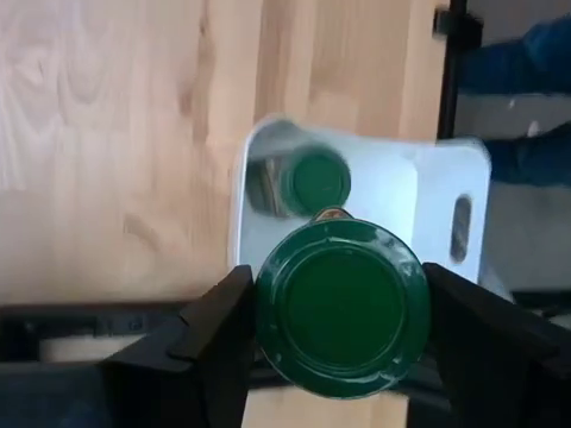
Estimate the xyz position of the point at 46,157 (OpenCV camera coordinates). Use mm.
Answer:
(-167, -40, 274)

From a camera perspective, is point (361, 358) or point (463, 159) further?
point (463, 159)

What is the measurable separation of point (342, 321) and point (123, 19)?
0.283m

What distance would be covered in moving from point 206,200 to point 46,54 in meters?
0.147

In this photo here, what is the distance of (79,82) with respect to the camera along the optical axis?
0.275 m

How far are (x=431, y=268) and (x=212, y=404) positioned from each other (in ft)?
0.202

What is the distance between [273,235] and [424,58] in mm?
225

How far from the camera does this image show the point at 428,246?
0.350 m

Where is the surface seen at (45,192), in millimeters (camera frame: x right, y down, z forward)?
(-169, -15, 276)

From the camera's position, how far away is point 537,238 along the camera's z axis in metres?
1.506

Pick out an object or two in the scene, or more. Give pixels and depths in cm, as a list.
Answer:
- green-lidded jar [340,307]: 8.9 cm

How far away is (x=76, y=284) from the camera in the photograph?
289 mm

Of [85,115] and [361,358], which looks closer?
[361,358]

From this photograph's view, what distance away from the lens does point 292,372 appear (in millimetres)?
90

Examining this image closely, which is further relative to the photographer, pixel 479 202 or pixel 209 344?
pixel 479 202

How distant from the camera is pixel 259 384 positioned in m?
0.320

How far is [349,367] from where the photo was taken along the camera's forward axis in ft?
0.290

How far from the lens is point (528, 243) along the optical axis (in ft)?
4.906
